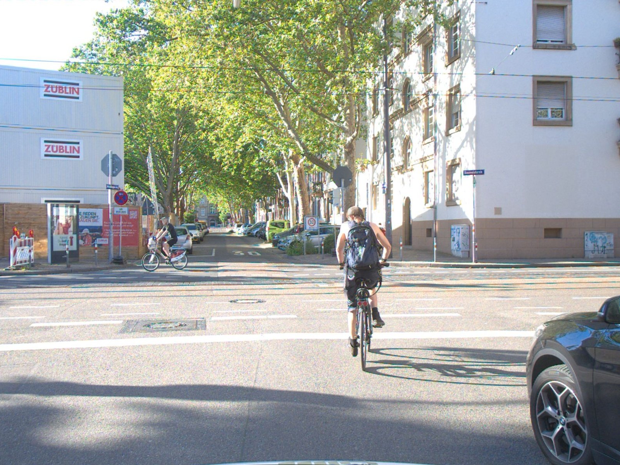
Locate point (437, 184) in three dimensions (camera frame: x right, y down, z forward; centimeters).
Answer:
(634, -227, 3125)

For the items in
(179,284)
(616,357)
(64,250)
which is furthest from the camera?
(64,250)

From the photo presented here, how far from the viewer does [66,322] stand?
1049cm

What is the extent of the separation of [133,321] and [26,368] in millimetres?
3405

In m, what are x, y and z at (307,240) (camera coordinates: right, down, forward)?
(-0.15, 0.45, 34.99)

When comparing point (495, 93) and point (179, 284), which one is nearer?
point (179, 284)

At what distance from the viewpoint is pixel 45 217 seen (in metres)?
29.1

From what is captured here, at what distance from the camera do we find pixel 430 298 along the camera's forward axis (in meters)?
13.6

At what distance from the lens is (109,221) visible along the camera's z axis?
30.0 meters

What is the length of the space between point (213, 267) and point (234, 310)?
12.8 meters

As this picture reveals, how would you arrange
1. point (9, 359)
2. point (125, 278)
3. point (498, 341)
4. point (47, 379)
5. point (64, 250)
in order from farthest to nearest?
1. point (64, 250)
2. point (125, 278)
3. point (498, 341)
4. point (9, 359)
5. point (47, 379)

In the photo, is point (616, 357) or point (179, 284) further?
point (179, 284)

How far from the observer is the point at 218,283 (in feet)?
59.2

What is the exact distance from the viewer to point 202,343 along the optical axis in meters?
8.50

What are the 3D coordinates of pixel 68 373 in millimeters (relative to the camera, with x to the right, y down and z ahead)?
(-2682, 1491, 6896)

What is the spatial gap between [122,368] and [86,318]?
14.4 feet

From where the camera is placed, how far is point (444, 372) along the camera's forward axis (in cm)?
684

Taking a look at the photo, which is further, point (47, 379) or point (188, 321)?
point (188, 321)

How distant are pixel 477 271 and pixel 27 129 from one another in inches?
867

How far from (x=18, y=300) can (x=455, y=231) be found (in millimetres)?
19215

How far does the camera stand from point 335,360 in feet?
24.0

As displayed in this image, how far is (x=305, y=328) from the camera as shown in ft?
31.8

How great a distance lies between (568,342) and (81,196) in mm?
30294
